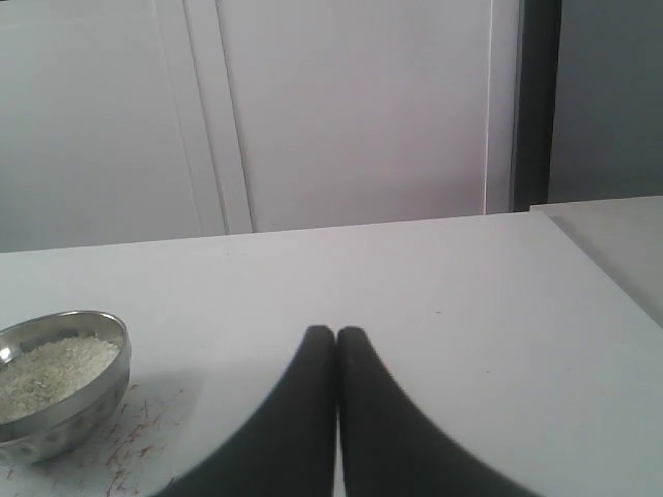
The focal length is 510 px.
- From where this photo was taken, how far away is the spot at pixel 370,40 (centimetres)?
= 87.0
- the depth at the spot at pixel 81,28 (centimetres)?
= 88.6
- In this image, which is closer: the spot at pixel 205,339 or the spot at pixel 89,445?
= spot at pixel 89,445
- Taking 30 centimeters as the threshold, is the spot at pixel 487,229 beyond it from the camera? Answer yes or no.
= Yes.
- How far is the spot at pixel 103,410 to the spot at pixel 205,339 (centimetres)?
= 14.1
- Please give distance of the spot at pixel 361,254 from the spot at pixel 89,445. Report lengths in centimetres.
= 37.9
